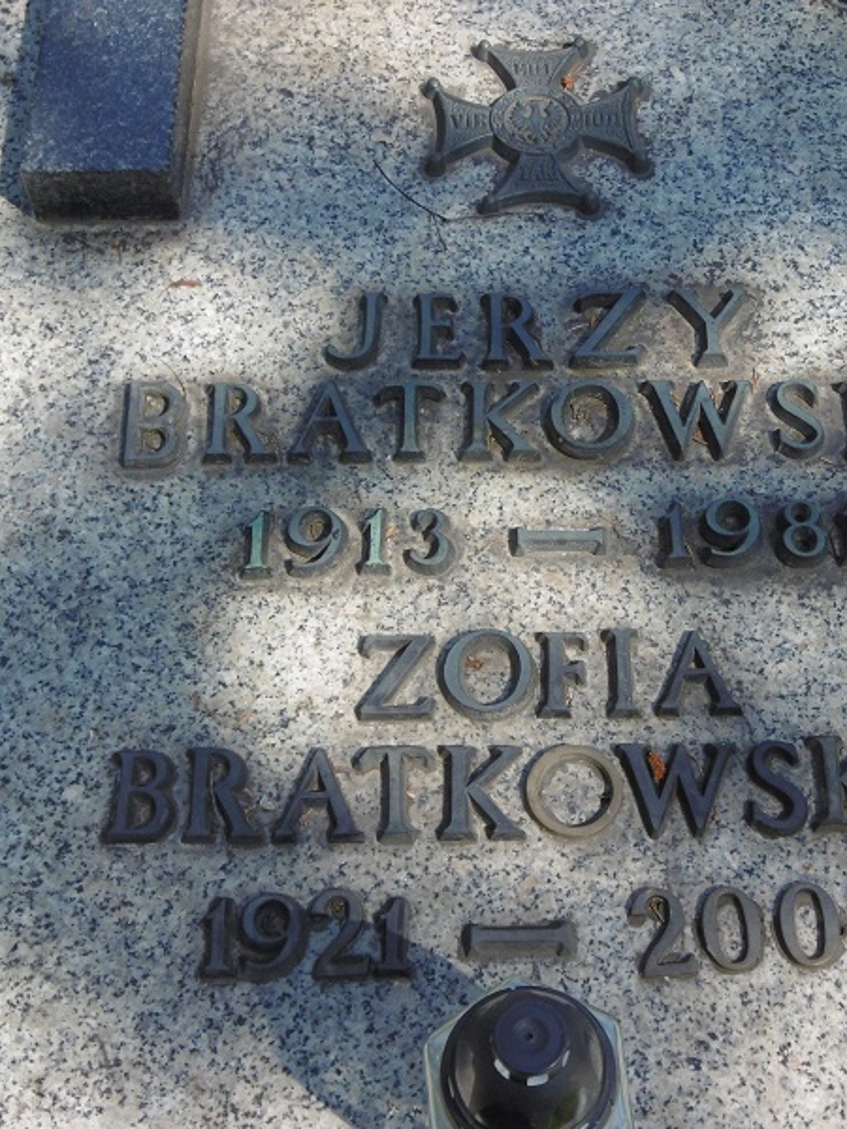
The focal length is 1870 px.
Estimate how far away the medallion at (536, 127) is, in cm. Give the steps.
Endpoints: (425, 161), (652, 163)
Physical size ≈ 13.4 cm
Apparent size = √((652 - 425)² + (163 - 161)²) = 227 px
Depth = focal length × physical size / apparent size = 1870 × 13.4 / 227 = 110.4 cm
